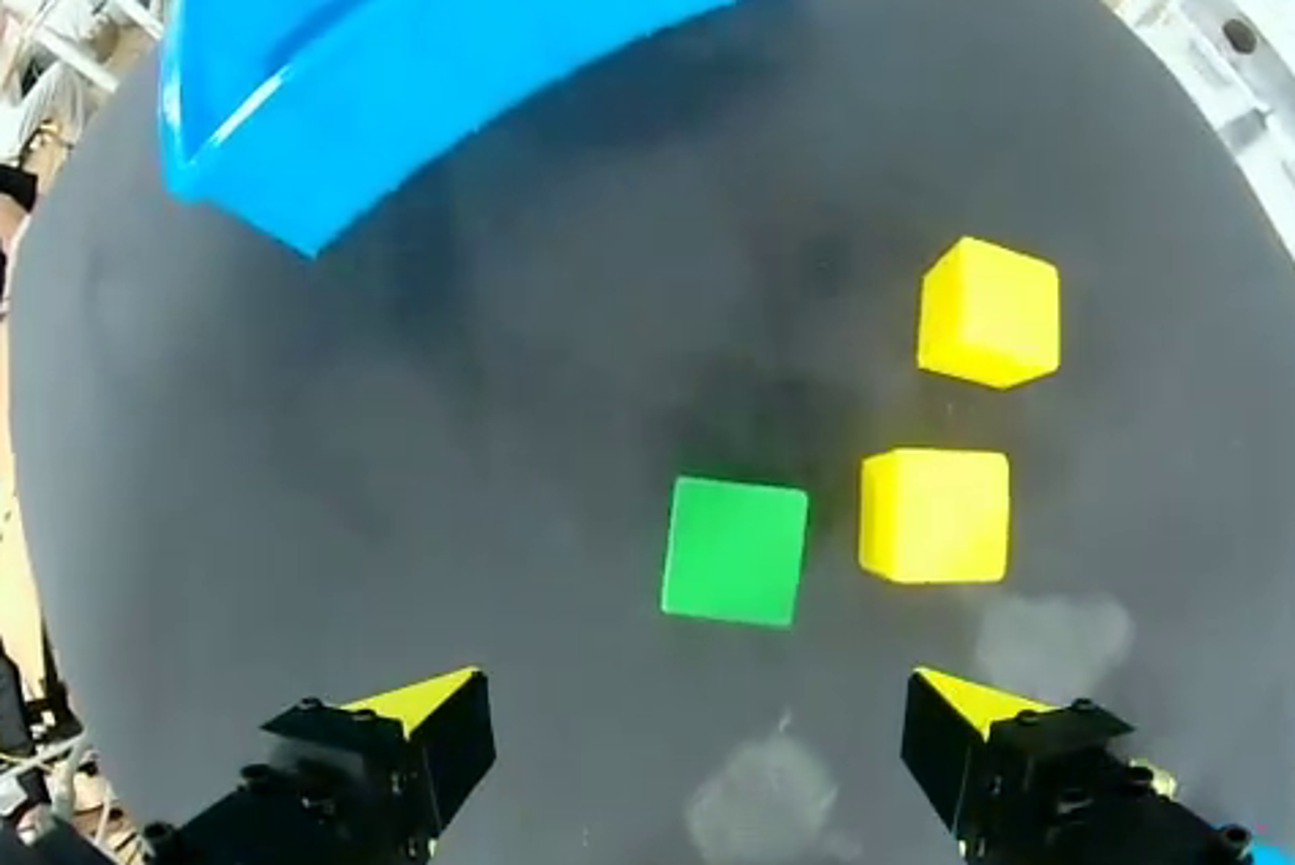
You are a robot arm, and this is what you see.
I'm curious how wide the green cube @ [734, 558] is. approximately 3 cm
